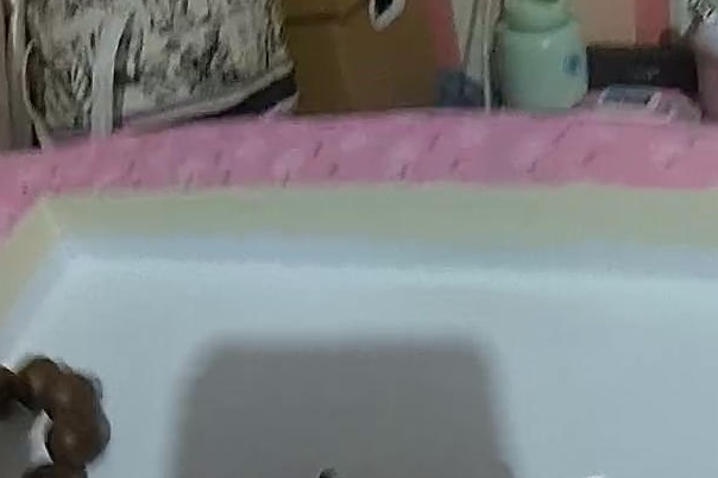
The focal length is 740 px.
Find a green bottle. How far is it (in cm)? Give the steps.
Pixel: (537, 54)
Edges: (493, 46), (585, 46)
Size in the image = 585 - 493 = 92 px
True size: about 11.4 cm
Depth = focal length * true size / size in the image = 740 * 11.4 / 92 = 91.7 cm
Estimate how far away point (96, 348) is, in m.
0.251
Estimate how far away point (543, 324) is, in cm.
22.6
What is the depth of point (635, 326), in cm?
22.0
